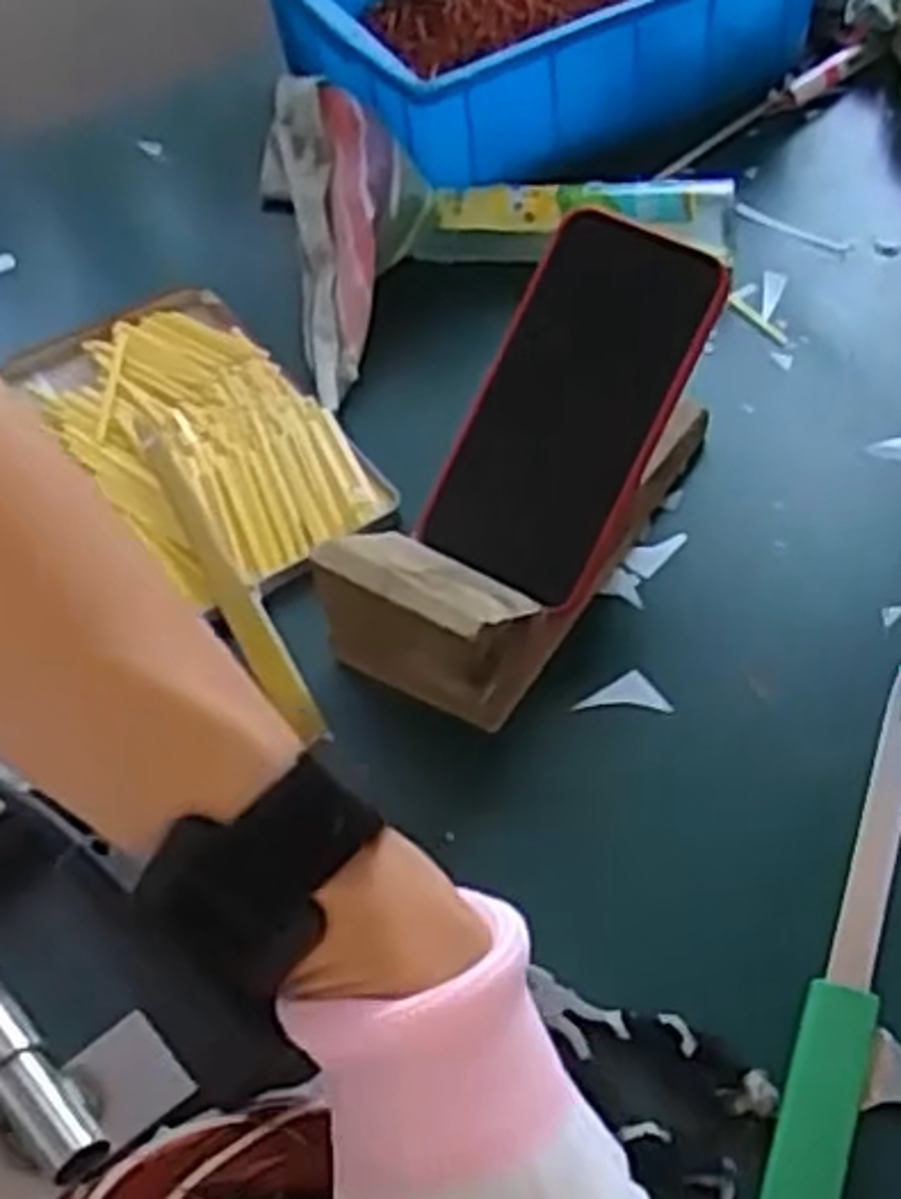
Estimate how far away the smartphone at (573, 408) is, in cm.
56.5
